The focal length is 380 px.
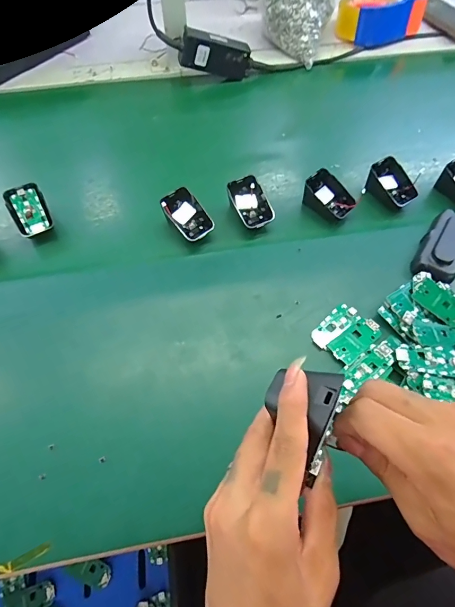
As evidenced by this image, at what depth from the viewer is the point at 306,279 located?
45.9cm

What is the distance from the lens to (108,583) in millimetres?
498

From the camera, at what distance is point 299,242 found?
49.0cm

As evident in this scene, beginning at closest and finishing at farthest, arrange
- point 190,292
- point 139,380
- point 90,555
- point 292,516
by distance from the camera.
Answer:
point 292,516
point 90,555
point 139,380
point 190,292

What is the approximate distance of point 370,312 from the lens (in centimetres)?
43.6

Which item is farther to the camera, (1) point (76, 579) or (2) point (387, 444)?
(1) point (76, 579)

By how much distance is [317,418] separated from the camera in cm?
20.8

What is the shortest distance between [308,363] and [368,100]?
645mm

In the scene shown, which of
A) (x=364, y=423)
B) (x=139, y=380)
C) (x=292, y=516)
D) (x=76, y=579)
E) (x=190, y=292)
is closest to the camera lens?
(x=292, y=516)

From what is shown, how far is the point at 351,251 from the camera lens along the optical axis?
48.3 centimetres

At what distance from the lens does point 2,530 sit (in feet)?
1.125

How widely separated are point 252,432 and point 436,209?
0.460m

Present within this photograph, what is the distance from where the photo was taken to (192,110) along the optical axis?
0.700 metres

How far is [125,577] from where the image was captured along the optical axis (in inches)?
19.75

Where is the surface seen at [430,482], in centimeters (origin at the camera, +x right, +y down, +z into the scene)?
(9.9, 8.7, 18.4)

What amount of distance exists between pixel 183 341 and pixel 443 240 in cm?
33.4

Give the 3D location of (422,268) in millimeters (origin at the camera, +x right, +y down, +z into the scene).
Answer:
(234, -42, 455)

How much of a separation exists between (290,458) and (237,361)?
215mm

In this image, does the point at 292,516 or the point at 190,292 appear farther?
the point at 190,292

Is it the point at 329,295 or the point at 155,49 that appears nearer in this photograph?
the point at 329,295

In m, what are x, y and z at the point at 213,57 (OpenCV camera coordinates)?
(-0.023, -0.410, 0.631)

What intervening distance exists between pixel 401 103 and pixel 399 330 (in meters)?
0.595

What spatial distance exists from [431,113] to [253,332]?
0.685 meters
